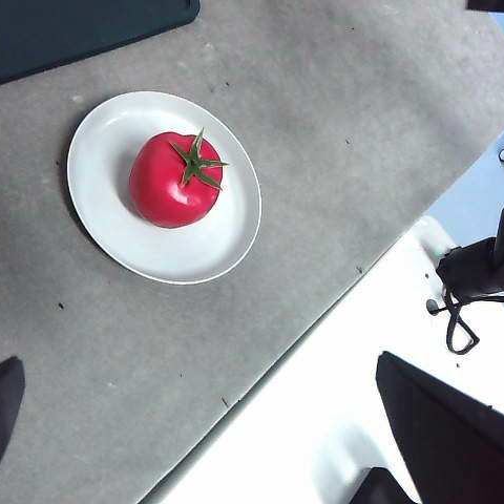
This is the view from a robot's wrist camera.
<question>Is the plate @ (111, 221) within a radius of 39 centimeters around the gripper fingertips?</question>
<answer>yes</answer>
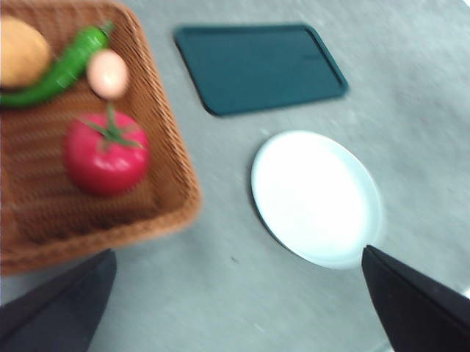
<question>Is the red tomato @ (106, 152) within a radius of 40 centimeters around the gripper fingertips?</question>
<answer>yes</answer>
